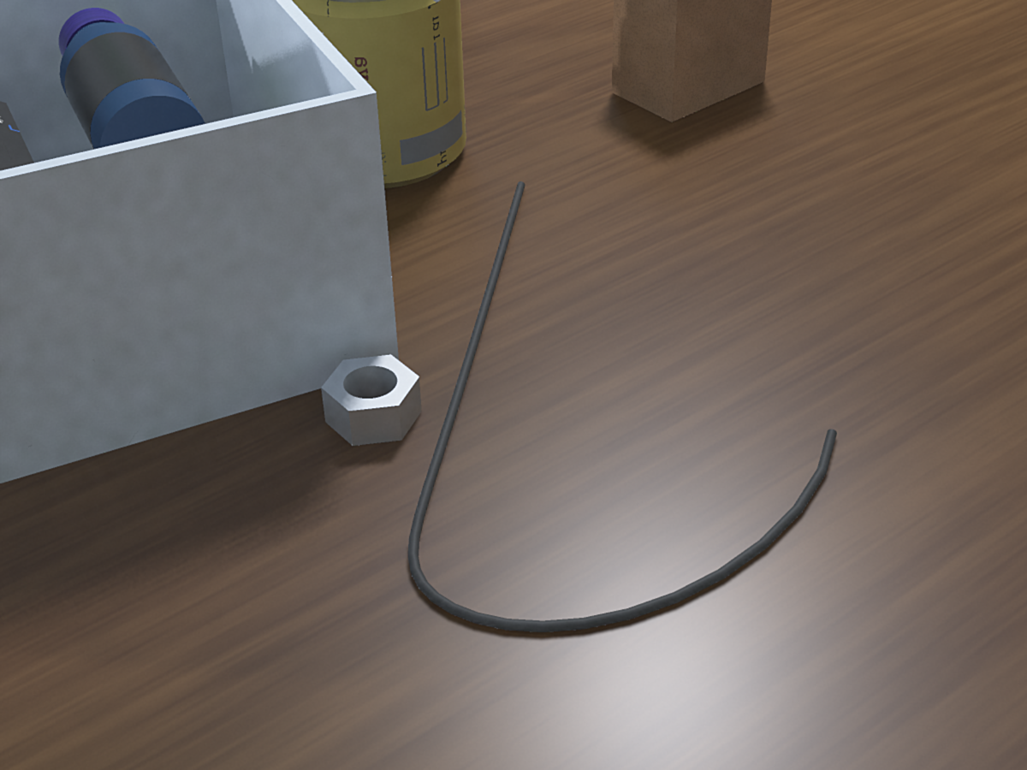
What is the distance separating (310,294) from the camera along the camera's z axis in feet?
1.84

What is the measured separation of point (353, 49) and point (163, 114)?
12.2cm

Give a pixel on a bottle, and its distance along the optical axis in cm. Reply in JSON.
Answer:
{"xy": [120, 81], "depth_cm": 57.1}

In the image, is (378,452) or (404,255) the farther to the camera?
(404,255)

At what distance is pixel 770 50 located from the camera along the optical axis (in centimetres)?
82.3

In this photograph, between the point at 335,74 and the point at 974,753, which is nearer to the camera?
the point at 974,753

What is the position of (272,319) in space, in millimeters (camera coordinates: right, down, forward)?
(-90, -25, 561)

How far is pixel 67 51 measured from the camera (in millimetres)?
607

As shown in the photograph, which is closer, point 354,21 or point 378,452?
point 378,452

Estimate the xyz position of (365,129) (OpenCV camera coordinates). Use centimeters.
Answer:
(-5.3, -9.1, 53.3)

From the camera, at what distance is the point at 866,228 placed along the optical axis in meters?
0.68

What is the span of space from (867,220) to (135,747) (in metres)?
0.40

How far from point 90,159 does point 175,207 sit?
35 millimetres

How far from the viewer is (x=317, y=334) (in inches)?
22.59

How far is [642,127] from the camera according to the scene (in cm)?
75.5

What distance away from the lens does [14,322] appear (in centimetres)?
51.4

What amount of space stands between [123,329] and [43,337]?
28mm

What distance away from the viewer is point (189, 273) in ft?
1.75
